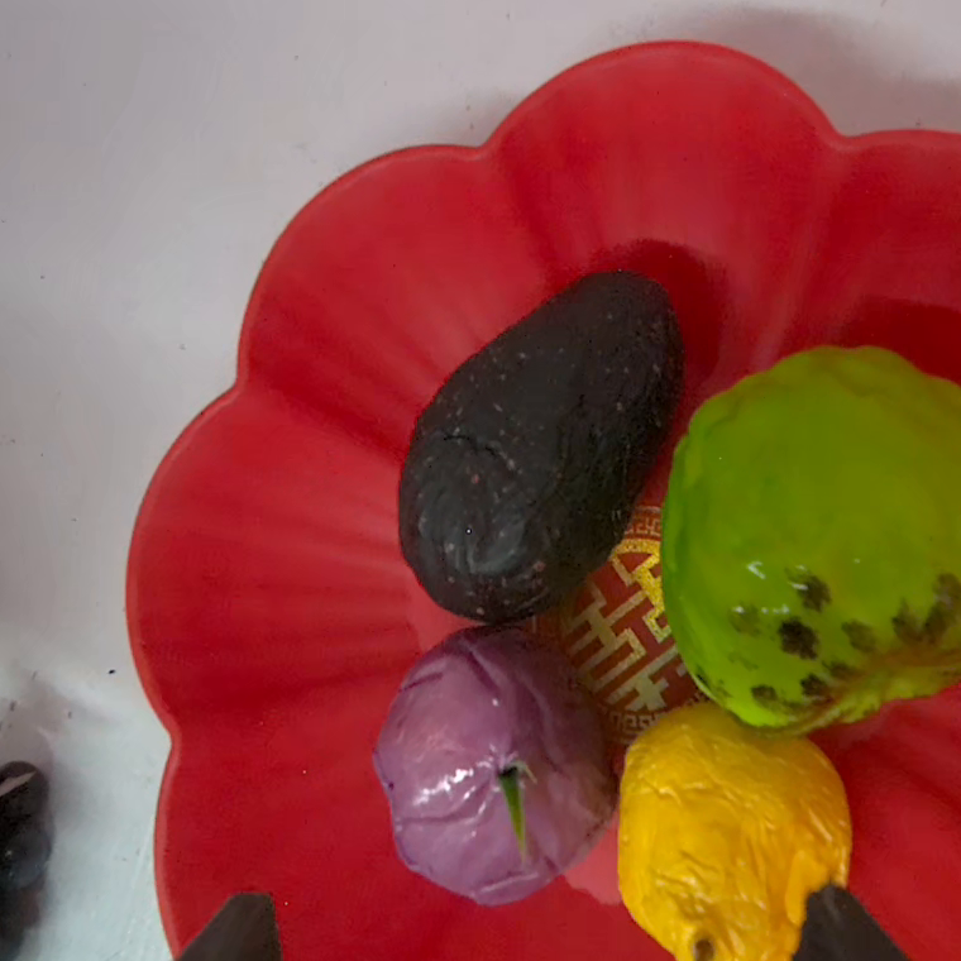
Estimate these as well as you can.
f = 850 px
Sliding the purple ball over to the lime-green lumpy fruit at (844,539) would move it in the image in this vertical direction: up.
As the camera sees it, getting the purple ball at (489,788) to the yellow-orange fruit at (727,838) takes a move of 4.9 centimetres right, 0.5 centimetres down and 1.3 centimetres back.
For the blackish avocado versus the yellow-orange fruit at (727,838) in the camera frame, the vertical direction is up.
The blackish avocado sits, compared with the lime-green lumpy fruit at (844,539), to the left in the photo.
